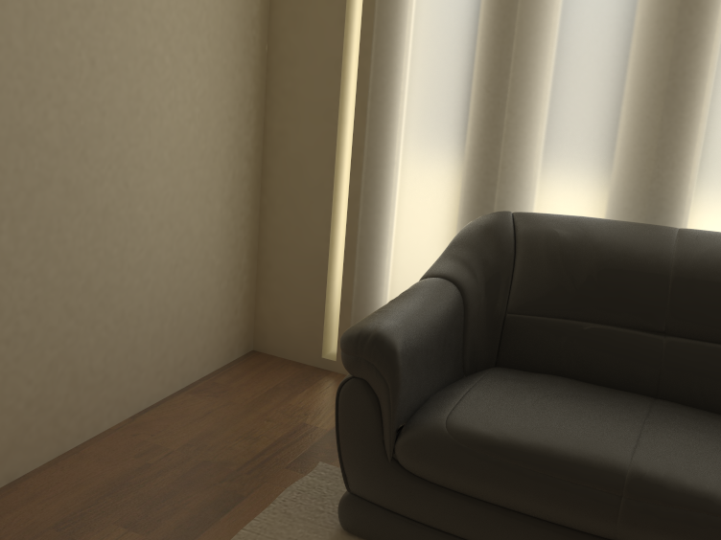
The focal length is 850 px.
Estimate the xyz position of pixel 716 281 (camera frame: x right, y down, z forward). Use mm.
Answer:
(1064, 36, 2496)

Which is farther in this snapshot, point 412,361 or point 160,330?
point 160,330

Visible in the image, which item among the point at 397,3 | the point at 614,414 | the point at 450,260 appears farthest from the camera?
the point at 397,3

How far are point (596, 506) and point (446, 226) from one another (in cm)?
140

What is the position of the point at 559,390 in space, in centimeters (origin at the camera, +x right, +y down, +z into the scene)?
(59, 36, 252)

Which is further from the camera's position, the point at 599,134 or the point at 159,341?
the point at 159,341

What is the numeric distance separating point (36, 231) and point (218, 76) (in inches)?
38.7

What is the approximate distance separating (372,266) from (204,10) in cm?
118

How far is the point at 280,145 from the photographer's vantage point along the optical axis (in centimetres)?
355

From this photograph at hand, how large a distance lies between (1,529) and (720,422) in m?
2.05

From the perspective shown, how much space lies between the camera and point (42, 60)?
8.10ft

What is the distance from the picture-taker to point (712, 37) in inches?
106

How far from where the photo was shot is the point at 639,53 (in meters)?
2.82

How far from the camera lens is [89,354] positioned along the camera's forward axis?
2.90 metres

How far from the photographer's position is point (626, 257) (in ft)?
8.60

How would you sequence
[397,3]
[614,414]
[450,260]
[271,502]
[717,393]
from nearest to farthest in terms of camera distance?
[614,414], [717,393], [271,502], [450,260], [397,3]

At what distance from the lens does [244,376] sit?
11.7 feet

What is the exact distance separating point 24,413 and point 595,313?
180 centimetres

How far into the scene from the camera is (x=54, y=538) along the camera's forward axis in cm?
244

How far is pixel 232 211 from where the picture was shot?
3.49 metres

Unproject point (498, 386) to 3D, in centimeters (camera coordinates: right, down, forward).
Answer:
(41, 35, 253)

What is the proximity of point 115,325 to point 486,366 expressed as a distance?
1282 millimetres
